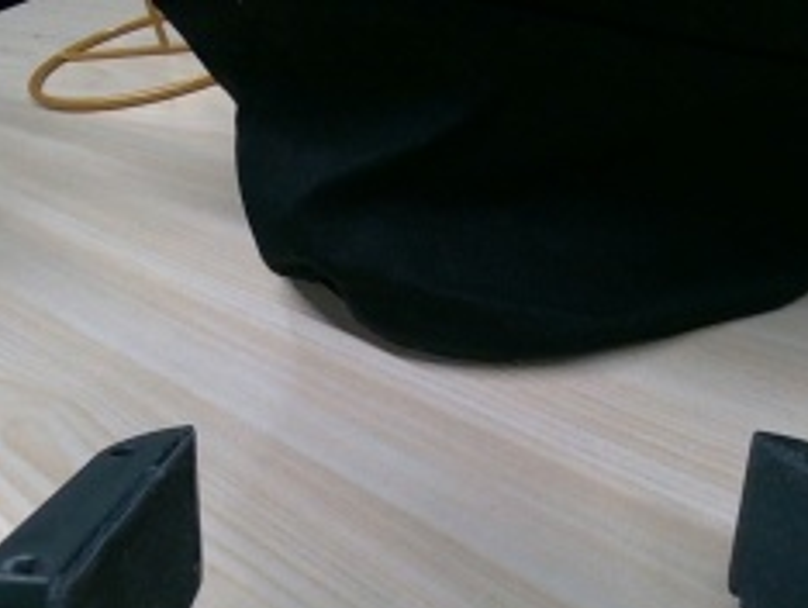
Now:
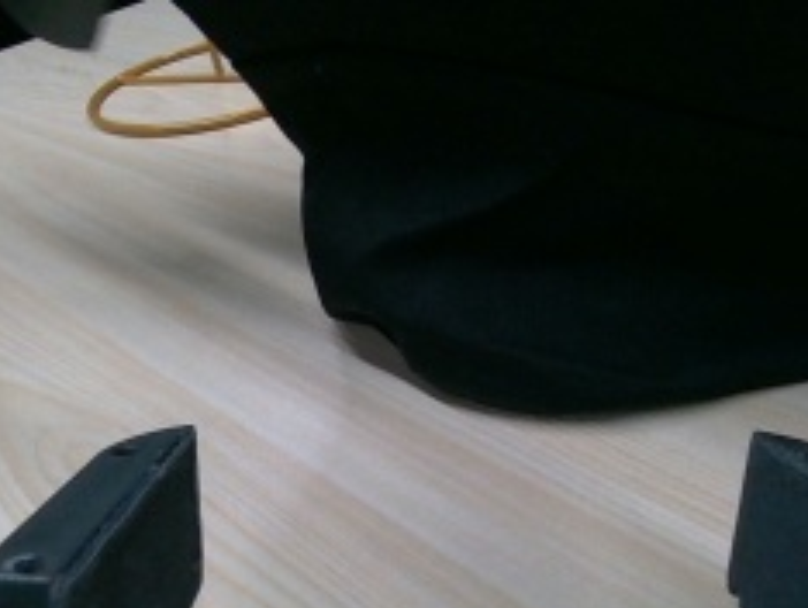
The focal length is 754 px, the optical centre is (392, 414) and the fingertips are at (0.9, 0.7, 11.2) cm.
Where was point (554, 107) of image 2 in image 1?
[486, 31]
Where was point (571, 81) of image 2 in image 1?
[502, 1]
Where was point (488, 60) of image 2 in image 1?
out of view
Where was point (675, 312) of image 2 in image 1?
[627, 247]
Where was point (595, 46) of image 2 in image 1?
out of view
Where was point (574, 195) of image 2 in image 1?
[514, 126]
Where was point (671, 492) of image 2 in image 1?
[633, 432]
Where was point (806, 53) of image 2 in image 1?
out of view
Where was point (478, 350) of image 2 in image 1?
[423, 296]
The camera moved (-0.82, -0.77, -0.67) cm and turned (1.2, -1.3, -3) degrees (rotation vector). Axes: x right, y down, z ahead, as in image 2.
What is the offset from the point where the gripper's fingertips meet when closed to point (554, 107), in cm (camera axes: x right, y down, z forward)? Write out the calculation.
In image 1: (486, 31)
Lens distortion: small
Corrected for the turn = (486, 31) rotated by (-1.2, 1.3, 3) degrees = (522, 55)
Parallax in y = 55 - 107 = -52 px
Pixels from centre = 55 - 414 = -359 px
Depth = (focal length * move down - pixels from centre * move ahead) / parallax = (754 * (-0.77) - (-359) * (-0.67)) / (-52) = (-580.58 - 240.53) / (-52) = -821.11 / (-52) = 15.8 cm
Right of the camera = (x - centre x) * depth / focal length = (554 - 392) * 15.8 / 754 = 3.4 cm
Down from the camera = (y - centre y) * depth / focal length = (107 - 414) * 15.8 / 754 = -6.4 cm
From the fingertips = (right, down, depth) - fingertips = (3.4, -6.4, 15.8) - (0.9, 0.7, 11.2) = (2.5, -7.1, 4.6) cm
Is that point where the fingertips would close? no
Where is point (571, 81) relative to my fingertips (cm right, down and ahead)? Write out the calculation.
In image 1: (502, 1)
Lens distortion: small
Corrected for the turn = (502, 1) rotated by (-1.2, 1.3, 3) degrees = (539, 26)
Parallax in y = 26 - 81 = -55 px
Pixels from centre = 26 - 414 = -388 px
Depth = (focal length * move down - pixels from centre * move ahead) / parallax = (754 * (-0.77) - (-388) * (-0.67)) / (-55) = (-580.58 - 259.96) / (-55) = -840.54 / (-55) = 15.3 cm
Right of the camera = (x - centre x) * depth / focal length = (571 - 392) * 15.3 / 754 = 3.6 cm
Down from the camera = (y - centre y) * depth / focal length = (81 - 414) * 15.3 / 754 = -6.8 cm
From the fingertips = (right, down, depth) - fingertips = (3.6, -6.8, 15.3) - (0.9, 0.7, 11.2) = (2.7, -7.5, 4.1) cm
Is that point where the fingertips would close? no
